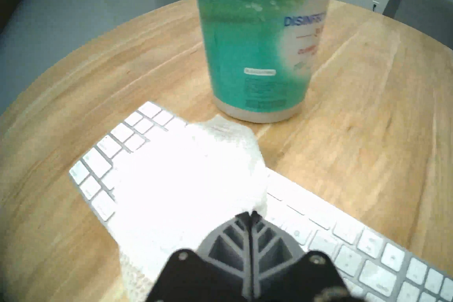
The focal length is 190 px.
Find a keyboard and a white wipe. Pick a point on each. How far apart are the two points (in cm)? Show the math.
Keyboard: at (402, 296), depth ≈ 10.1 cm
White wipe: at (186, 182), depth ≈ 15.0 cm
Difference in the image plane ≈ 16.9 cm
Depth difference = 15.0 - 10.1 = 4.9 cm
Straight-line distance = sqrt(difference in the image plane^2 + depth difference^2) = sqrt(16.9^2 + 4.9^2) = 17.6 cm
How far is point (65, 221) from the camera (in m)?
0.136
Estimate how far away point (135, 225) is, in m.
0.132
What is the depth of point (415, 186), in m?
0.155
